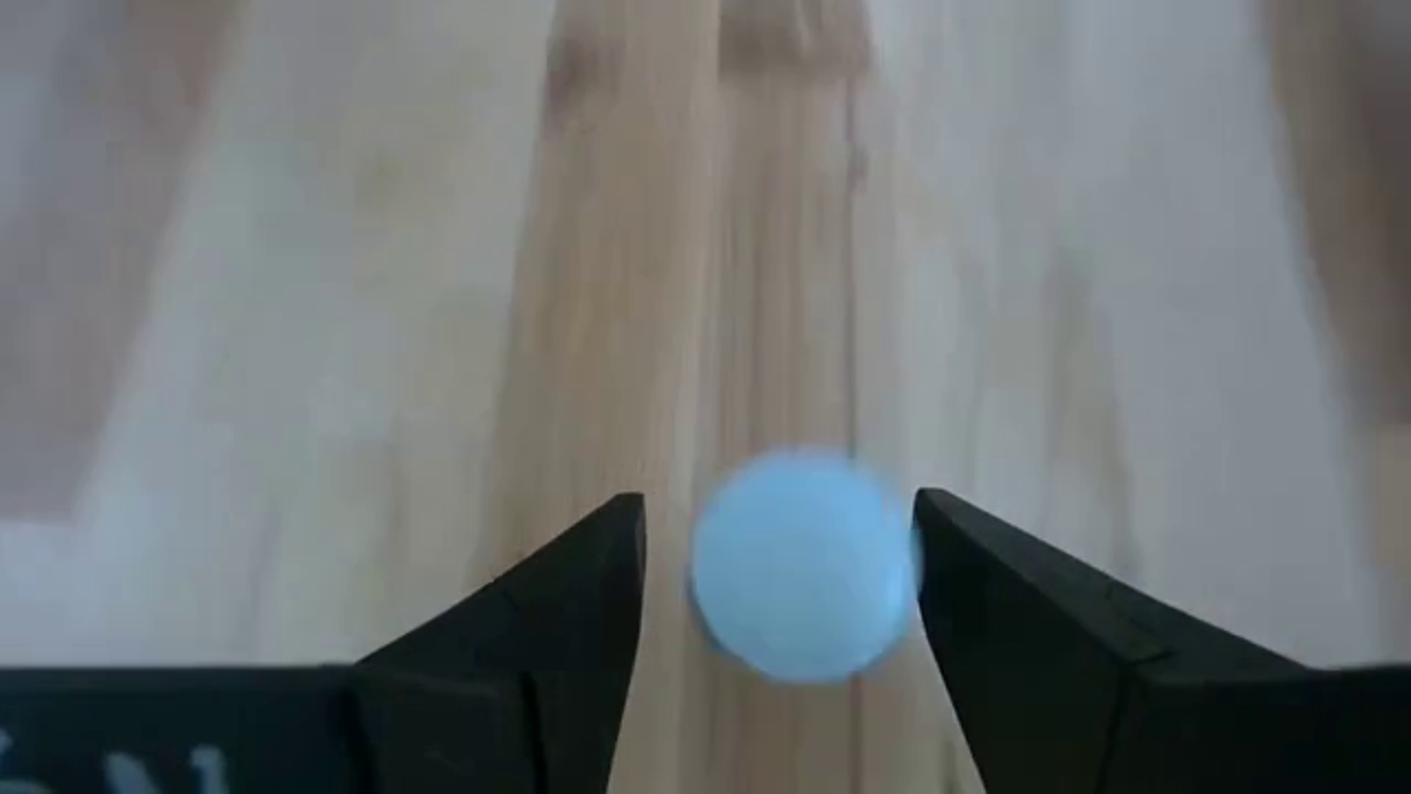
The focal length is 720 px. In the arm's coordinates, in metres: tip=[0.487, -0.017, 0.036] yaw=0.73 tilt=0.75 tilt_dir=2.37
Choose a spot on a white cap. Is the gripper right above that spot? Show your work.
White cap: at (803, 567)
Going straight down, the gripper lands at: (783, 522)
Error right in the picture ≈ 0.001 m
Error up in the picture ≈ -0.011 m
Picture right, in the arm's axes = (cos(yaw), sin(yaw)) = (cos(0.73), sin(0.73)) = (0.745, 0.667)
Picture up, in the arm's axes = (-sin(yaw), cos(yaw)) = (-0.667, 0.745)
Move = error right × picture right + error up × picture up = 0.001 × (0.745, 0.667) + (-0.011) × (-0.667, 0.745) = (0.008, -0.008) m
Target = tip + move = (0.487, -0.017) + (0.008, -0.008) = (0.495, -0.025) m
Distance to move = √(0.008² + (-0.008)²) = 0.011 m
Lined up (within 0.02 m)? 0.011 < 0.02, so yes
